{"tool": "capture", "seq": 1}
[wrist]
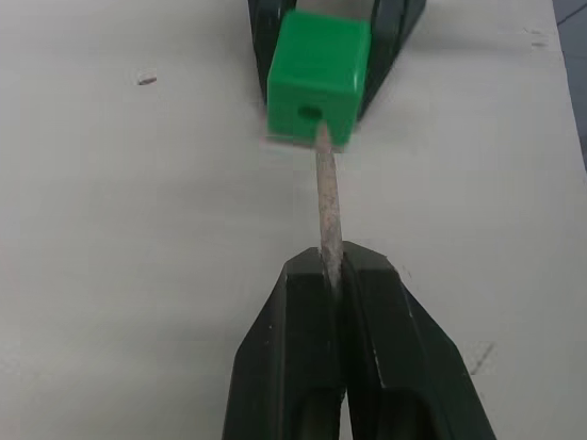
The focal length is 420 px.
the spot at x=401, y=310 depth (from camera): 6.8 cm.
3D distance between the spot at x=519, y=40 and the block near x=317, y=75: 10.9 cm.
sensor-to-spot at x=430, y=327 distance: 6.7 cm.
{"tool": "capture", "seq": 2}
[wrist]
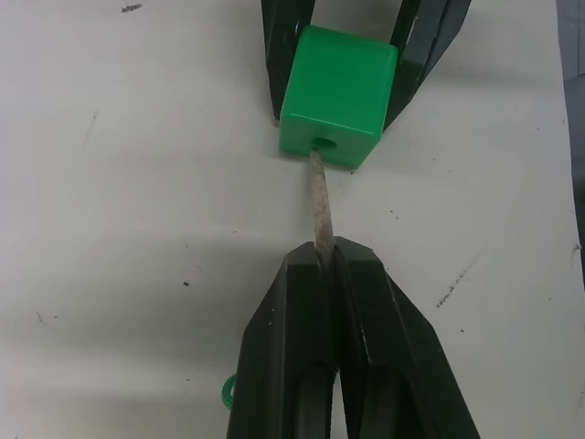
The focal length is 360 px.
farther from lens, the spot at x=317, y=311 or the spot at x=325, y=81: The spot at x=325, y=81.
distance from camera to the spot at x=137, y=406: 10.5 cm.
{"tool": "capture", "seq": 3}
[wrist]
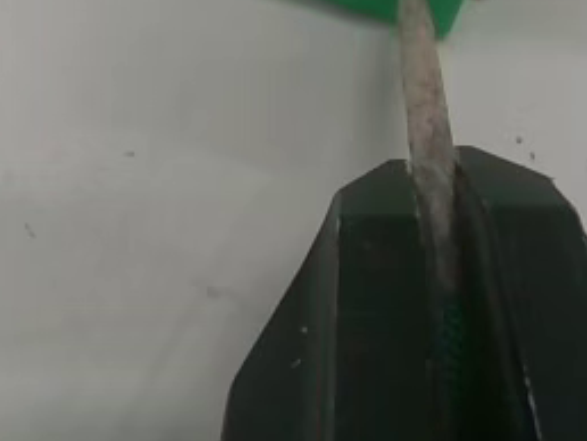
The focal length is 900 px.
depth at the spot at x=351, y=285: 6.7 cm.
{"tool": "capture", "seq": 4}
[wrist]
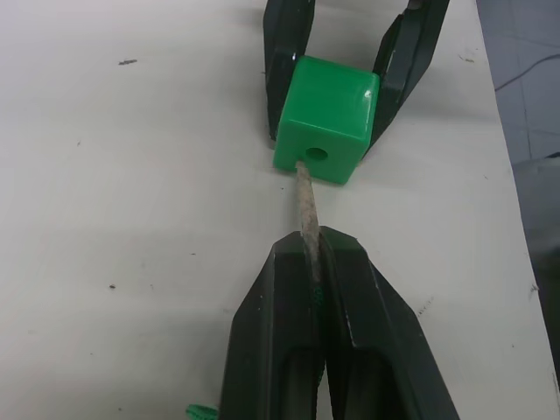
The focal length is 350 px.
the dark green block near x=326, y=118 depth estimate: 11.1 cm.
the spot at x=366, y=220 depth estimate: 12.3 cm.
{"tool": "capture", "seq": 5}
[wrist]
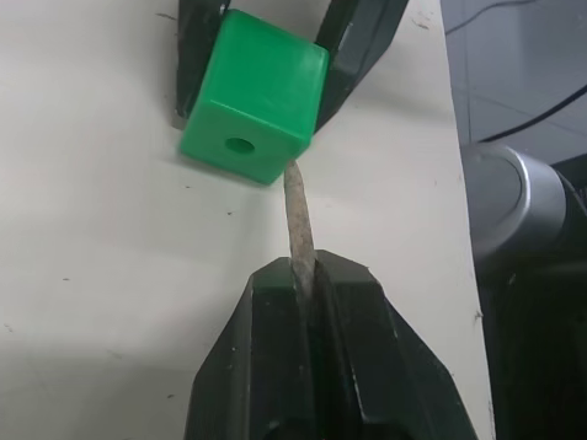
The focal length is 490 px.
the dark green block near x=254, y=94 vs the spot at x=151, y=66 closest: The dark green block near x=254, y=94.
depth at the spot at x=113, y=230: 11.7 cm.
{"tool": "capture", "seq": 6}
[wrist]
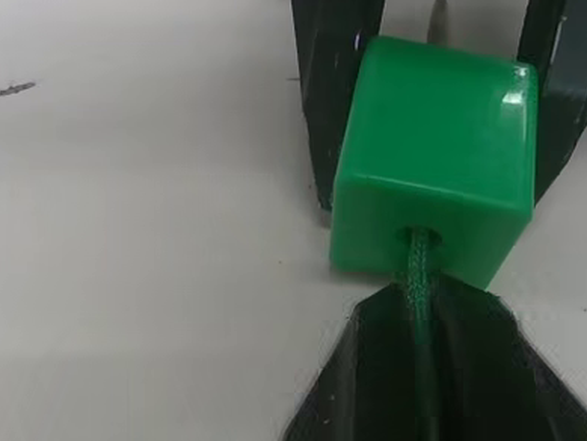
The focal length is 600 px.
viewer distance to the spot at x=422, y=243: 9.4 cm.
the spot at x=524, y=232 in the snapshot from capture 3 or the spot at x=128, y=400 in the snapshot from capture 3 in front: The spot at x=524, y=232 in the snapshot from capture 3.
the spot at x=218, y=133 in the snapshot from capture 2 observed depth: 12.7 cm.
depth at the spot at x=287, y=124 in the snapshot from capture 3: 12.2 cm.
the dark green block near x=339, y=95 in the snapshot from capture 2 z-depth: 10.2 cm.
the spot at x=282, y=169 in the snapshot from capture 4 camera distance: 12.9 cm.
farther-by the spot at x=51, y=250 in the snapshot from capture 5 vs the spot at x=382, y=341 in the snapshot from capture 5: 4.2 cm.
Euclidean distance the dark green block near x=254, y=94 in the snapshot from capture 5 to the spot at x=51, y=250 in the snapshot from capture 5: 6.0 cm.
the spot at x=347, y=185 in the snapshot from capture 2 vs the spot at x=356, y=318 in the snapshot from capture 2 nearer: The spot at x=356, y=318 in the snapshot from capture 2.
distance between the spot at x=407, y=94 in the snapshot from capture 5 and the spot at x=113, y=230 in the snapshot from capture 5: 11.5 cm.
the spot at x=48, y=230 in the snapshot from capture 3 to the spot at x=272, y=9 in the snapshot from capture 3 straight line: 4.4 cm.
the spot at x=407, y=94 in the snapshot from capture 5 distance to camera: 17.8 cm.
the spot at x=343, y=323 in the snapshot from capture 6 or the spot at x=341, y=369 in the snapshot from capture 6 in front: The spot at x=341, y=369 in the snapshot from capture 6.
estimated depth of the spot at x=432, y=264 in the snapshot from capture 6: 9.7 cm.
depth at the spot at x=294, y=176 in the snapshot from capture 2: 12.3 cm.
